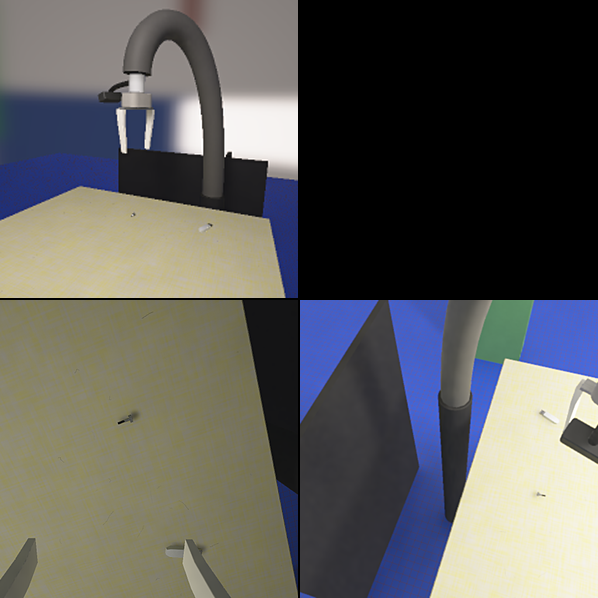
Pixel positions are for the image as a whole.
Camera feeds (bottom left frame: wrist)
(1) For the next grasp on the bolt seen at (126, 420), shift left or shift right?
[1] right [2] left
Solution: 1
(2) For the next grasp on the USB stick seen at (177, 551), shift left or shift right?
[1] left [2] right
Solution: 2
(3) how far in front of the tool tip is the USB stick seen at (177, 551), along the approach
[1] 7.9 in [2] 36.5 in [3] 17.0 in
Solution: 1
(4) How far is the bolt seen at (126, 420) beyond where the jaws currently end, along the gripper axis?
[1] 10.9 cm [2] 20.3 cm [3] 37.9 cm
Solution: 2
